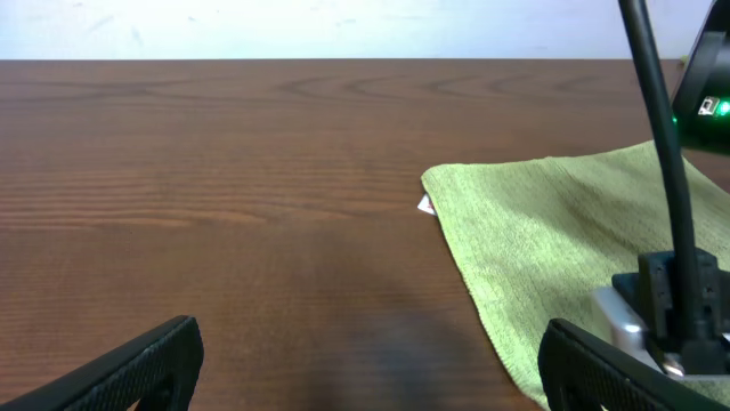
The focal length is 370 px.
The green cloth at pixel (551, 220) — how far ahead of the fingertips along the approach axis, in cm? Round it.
22 cm forward.
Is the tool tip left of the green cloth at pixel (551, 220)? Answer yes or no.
yes
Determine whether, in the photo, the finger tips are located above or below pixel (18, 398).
The finger tips appear above pixel (18, 398) in the photo.
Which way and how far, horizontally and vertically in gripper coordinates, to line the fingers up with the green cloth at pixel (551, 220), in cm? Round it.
It's 17 cm right and 9 cm down.
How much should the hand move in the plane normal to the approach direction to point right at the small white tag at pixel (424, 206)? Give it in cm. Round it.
Go 5 cm right and 8 cm down.
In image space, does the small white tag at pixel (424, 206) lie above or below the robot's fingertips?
In the picture, the small white tag at pixel (424, 206) is above the robot's fingertips.
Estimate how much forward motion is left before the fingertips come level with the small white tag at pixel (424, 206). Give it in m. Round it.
0.24 m in the pointing direction.
